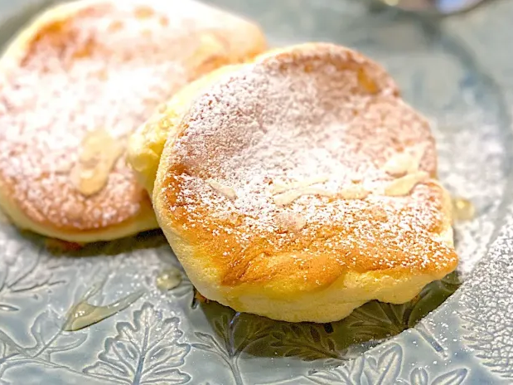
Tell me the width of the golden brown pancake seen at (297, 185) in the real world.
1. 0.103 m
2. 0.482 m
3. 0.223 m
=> 1
